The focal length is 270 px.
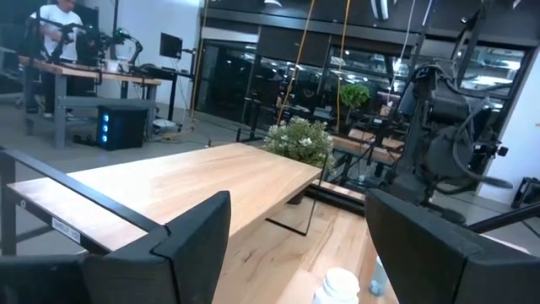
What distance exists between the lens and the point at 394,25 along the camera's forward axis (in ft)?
13.209

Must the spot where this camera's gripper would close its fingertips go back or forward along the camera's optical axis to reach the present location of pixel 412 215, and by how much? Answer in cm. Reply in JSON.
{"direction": "back", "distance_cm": 3.0}

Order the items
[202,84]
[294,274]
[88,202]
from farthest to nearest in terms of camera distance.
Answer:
1. [202,84]
2. [294,274]
3. [88,202]

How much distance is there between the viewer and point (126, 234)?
21.6 cm

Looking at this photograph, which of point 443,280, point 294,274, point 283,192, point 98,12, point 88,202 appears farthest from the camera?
point 98,12

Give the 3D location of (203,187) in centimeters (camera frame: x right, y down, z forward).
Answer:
(-8.4, 4.1, 33.5)

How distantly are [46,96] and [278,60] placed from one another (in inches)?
118.35

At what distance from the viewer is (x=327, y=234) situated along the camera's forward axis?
0.593 metres

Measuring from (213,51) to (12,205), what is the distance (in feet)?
15.370

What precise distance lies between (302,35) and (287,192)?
14.130 feet

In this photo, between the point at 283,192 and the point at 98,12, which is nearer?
the point at 283,192

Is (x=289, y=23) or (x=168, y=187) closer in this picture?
(x=168, y=187)

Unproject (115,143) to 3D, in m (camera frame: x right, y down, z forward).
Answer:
(-1.671, -0.114, 2.882)

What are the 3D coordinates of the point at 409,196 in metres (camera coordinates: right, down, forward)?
(0.234, 0.071, 0.465)

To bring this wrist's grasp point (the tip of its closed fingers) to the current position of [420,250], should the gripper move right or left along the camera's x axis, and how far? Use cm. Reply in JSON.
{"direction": "right", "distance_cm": 2.9}

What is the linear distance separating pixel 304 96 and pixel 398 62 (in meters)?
1.485

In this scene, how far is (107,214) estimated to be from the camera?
0.775ft

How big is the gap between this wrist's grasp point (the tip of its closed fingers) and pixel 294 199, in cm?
61.0

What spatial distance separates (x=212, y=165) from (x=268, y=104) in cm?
374.1

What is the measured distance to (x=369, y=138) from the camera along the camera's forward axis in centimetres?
234.7

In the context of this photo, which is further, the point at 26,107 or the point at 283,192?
the point at 26,107

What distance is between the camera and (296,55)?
427.7 cm

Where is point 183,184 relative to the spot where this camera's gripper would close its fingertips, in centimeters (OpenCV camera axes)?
(-11.8, 1.7, 22.1)

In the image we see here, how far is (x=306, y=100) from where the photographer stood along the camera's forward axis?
414.9 centimetres

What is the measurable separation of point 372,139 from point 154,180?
2233 mm

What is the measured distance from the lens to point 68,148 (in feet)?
8.721

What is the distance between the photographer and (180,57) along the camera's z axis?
366.9 cm
